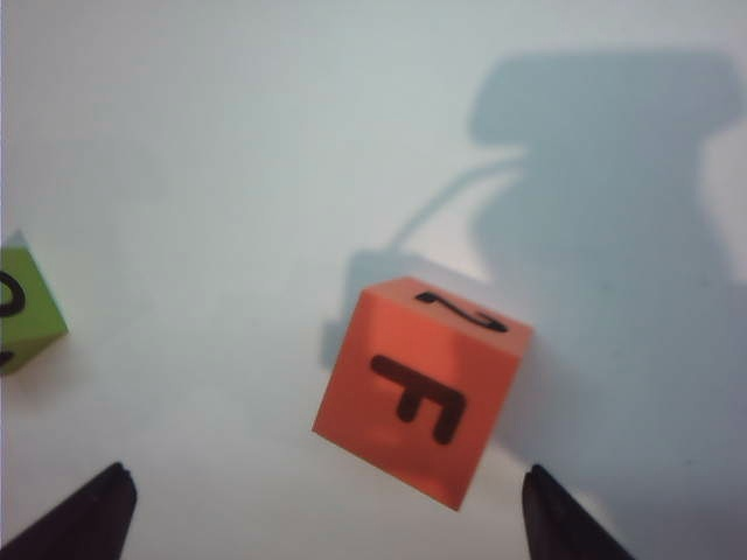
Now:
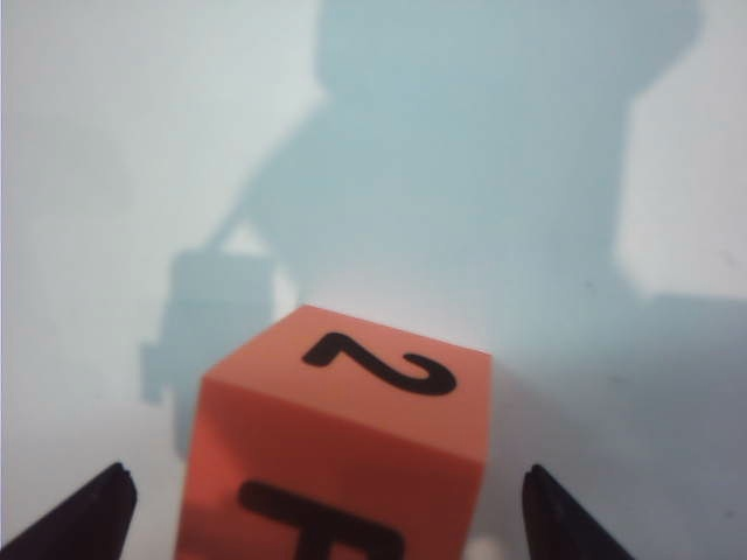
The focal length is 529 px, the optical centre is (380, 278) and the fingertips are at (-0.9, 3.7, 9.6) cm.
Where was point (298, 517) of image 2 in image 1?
[404, 380]
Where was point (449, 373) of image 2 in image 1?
[504, 326]
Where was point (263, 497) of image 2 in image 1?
[385, 366]
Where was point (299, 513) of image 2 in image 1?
[405, 378]
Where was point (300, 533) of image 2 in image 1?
[404, 390]
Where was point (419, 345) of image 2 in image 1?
[485, 312]
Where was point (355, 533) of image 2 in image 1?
[438, 394]
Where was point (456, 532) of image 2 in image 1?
[499, 397]
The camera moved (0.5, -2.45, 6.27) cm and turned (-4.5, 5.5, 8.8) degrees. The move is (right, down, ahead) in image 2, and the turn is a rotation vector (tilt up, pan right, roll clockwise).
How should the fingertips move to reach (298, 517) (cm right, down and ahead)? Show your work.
Match in image 1: (404, 380)
Lens distortion: small
Corrected for the turn = (404, 380) rotated by (4.5, -5.5, -8.8) degrees = (365, 337)
Shift in y = 337 - 517 = -180 px
Pixels from centre = 337 - 278 = 59 px
Depth = (focal length × move down - pixels from centre × move ahead) / shift = (529 × (-2.45) - 59 × 6.27) / (-180) = (-1296.05 - 369.93) / (-180) = -1665.98 / (-180) = 9.3 cm
Right of the camera = (x - centre x) × depth / focal length = (298 - 380) × 9.3 / 529 = -1.4 cm
Down from the camera = (y - centre y) × depth / focal length = (517 - 278) × 9.3 / 529 = 4.2 cm
Offset = (right, down, depth) - fingertips = (-1.4, 4.2, 9.3) - (-0.9, 3.7, 9.6) = (-0.5, 0.5, -0.3) cm
Between the fingers? yes
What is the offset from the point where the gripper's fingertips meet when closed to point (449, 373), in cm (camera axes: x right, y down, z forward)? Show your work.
Match in image 1: (504, 326)
Lens distortion: small
Corrected for the turn = (504, 326) rotated by (4.5, -5.5, -8.8) degrees = (454, 269)
Shift in y = 269 - 373 = -104 px
Pixels from centre = 269 - 278 = -9 px
Depth = (focal length × move down - pixels from centre × move ahead) / shift = (529 × (-2.45) - (-9) × 6.27) / (-104) = (-1296.05 - (-56.43)) / (-104) = -1239.62 / (-104) = 11.9 cm
Right of the camera = (x - centre x) × depth / focal length = (449 - 380) × 11.9 / 529 = 1.6 cm
Down from the camera = (y - centre y) × depth / focal length = (373 - 278) × 11.9 / 529 = 2.1 cm
Offset = (right, down, depth) - fingertips = (1.6, 2.1, 11.9) - (-0.9, 3.7, 9.6) = (2.5, -1.6, 2.3) cm
Between the fingers? no
